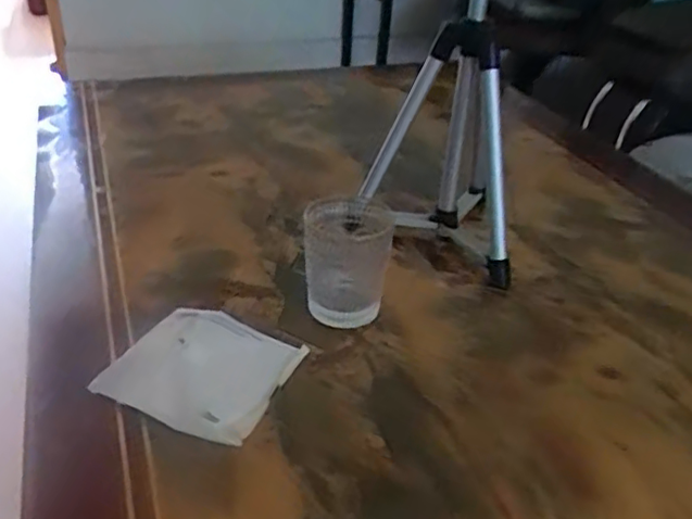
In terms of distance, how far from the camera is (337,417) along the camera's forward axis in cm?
50.1

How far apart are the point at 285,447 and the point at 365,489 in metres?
0.065

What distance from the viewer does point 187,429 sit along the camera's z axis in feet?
1.508

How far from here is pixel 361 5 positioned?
235.1 centimetres

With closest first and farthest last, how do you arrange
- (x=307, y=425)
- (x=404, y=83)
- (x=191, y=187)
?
(x=307, y=425), (x=191, y=187), (x=404, y=83)

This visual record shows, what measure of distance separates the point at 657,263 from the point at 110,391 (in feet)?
1.759

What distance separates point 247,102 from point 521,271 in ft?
2.036

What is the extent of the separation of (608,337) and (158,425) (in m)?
0.398

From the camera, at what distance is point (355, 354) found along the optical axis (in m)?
0.561

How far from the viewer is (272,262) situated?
66.9 cm

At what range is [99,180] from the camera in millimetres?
782

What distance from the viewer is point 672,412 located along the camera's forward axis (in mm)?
514

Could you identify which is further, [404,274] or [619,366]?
[404,274]

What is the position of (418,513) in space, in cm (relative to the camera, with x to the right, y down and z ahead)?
(4.7, 16.5, 43.3)

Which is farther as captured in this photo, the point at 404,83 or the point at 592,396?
the point at 404,83

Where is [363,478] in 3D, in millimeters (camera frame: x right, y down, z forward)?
(12, 150, 455)

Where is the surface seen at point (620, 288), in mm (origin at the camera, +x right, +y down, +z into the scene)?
(272, 29, 659)

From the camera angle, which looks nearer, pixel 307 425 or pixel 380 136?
pixel 307 425

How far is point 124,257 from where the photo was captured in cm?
66.4

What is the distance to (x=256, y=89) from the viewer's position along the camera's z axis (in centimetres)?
110.5

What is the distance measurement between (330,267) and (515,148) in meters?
0.536

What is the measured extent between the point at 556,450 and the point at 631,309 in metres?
0.215

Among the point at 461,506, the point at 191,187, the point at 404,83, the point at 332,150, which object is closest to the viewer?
the point at 461,506
